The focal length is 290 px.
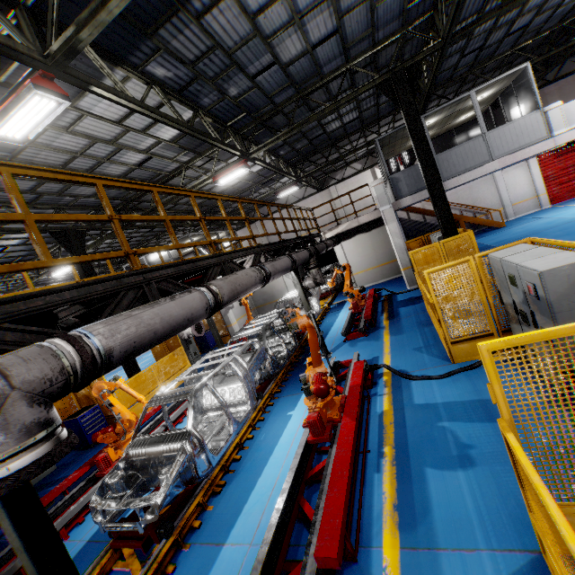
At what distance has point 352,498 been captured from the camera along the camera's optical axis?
4176 mm

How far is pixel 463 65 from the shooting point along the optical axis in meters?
14.1

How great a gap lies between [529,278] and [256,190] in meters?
19.8

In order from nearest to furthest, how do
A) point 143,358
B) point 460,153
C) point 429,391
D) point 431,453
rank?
point 431,453
point 429,391
point 460,153
point 143,358

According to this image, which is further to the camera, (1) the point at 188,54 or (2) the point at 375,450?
(1) the point at 188,54

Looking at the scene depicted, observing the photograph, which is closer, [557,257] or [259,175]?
[557,257]

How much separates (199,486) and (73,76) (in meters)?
7.83

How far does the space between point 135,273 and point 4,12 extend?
17.5ft

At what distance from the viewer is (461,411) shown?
5.05 metres

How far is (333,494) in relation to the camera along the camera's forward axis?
3660 millimetres

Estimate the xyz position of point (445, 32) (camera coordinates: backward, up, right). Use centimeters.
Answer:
(-870, 771, 477)

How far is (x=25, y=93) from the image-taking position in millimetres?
4738

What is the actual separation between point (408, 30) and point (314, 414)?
39.0 ft

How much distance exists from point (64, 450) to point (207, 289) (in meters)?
2.49

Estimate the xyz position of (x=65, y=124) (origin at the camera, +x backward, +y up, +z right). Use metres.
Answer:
(-7.82, 4.43, -6.05)

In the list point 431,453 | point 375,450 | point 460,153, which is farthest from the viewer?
point 460,153

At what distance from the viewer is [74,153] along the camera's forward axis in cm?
908

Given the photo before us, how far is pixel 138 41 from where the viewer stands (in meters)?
6.30

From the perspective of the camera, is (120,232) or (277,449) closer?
(120,232)

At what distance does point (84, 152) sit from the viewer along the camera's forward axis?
9180 millimetres

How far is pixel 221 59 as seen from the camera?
304 inches

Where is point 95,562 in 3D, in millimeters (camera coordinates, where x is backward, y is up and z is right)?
(-4551, -4359, -3036)

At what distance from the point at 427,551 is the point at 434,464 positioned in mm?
1238
